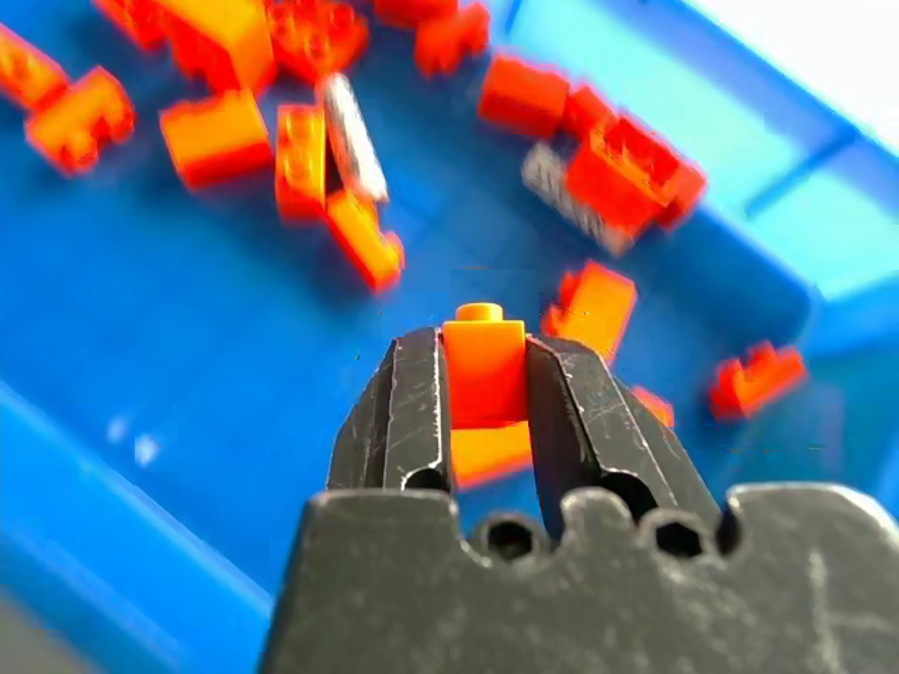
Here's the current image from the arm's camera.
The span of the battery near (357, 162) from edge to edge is 1.4 centimeters.
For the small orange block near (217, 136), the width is 3.1 centimeters.
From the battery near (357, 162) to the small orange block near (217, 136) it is 4.6 centimeters.
